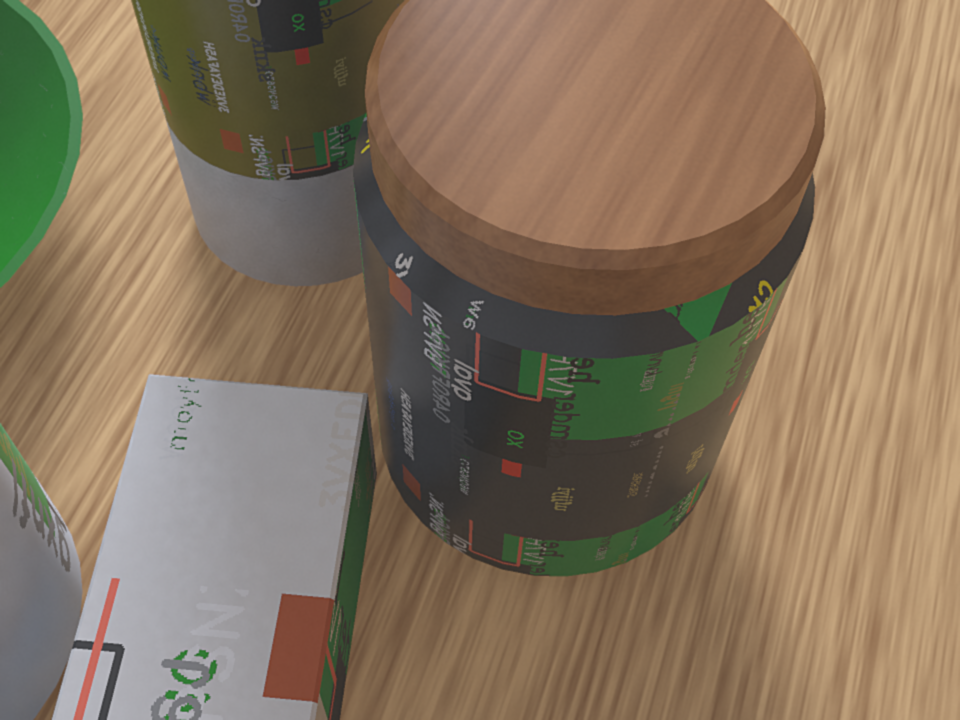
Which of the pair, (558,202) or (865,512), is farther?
(865,512)

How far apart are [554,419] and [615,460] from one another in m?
0.019

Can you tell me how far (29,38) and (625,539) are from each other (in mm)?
202

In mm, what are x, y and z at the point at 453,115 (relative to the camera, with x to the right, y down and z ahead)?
(-4, -36, 175)

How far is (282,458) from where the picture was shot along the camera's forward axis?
22.8 centimetres

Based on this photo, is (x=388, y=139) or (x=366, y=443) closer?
(x=388, y=139)

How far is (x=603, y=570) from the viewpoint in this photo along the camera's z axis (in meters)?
0.257

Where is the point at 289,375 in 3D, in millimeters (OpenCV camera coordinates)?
(-45, 4, 281)

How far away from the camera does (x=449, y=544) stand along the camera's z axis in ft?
0.827

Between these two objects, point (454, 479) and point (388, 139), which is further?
point (454, 479)

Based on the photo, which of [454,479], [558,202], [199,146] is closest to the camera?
[558,202]

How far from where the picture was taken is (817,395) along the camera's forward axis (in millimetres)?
282

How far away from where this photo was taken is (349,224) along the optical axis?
11.03 inches

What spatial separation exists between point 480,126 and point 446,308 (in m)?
0.028

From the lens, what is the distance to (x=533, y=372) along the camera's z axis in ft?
0.598

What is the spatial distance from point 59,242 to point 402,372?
13.5 centimetres

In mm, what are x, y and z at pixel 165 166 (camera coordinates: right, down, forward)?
(-84, -52, 315)

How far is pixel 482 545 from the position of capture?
0.243 metres

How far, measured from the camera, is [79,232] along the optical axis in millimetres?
303

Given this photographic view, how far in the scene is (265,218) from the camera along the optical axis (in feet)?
0.897

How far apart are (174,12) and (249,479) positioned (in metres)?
0.091

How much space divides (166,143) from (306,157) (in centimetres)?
8.0

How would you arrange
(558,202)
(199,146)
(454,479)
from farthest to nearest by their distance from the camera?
(199,146), (454,479), (558,202)
